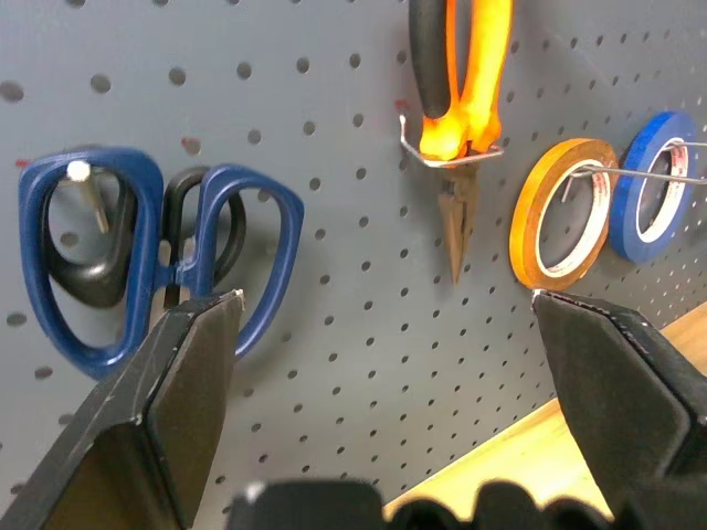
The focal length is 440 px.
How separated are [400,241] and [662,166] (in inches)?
9.72

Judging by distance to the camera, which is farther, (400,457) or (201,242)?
(400,457)

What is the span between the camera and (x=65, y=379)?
173 mm

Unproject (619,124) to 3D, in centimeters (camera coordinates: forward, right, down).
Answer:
(29.3, 18.1, -9.7)

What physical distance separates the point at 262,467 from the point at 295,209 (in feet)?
0.536

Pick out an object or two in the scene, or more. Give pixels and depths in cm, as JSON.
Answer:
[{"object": "orange-and-black pliers", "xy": [458, 104], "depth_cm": 19.0}]

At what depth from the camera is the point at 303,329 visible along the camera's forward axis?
22.2cm

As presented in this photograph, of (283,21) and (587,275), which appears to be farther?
(587,275)

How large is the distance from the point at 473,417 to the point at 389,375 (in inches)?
4.39

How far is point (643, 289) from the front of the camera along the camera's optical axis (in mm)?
398

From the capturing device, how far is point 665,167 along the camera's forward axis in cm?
33.8

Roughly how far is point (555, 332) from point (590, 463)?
0.028 meters

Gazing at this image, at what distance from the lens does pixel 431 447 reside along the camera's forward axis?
0.325 m

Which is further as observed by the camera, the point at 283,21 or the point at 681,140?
the point at 681,140

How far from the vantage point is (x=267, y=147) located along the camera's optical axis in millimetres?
181

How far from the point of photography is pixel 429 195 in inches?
9.07

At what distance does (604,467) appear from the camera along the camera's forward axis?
0.259 ft

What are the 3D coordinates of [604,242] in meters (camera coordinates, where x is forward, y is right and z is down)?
(0.332, 0.193, -0.019)
